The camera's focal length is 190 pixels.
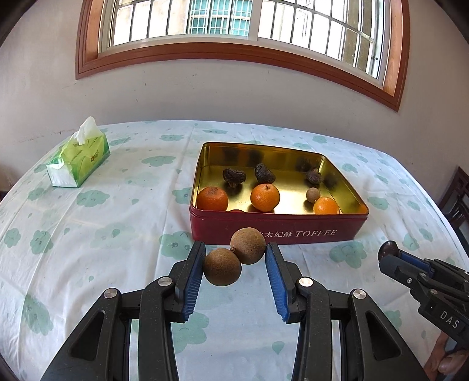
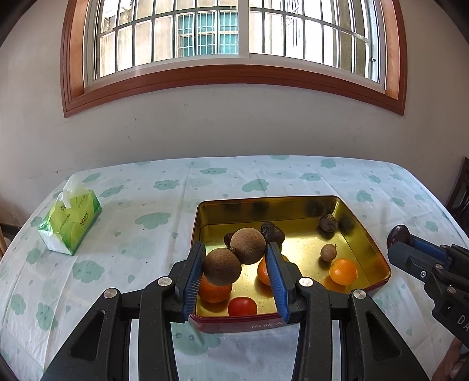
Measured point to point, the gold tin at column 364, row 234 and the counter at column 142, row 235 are 34.9 centimetres apart.
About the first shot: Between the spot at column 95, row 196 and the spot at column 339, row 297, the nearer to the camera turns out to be the spot at column 339, row 297.
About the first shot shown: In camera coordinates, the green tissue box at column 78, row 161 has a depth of 25.3 centimetres.
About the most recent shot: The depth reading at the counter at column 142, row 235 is 28.0 centimetres.
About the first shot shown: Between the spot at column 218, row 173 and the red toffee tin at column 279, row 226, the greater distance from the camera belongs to the spot at column 218, row 173.
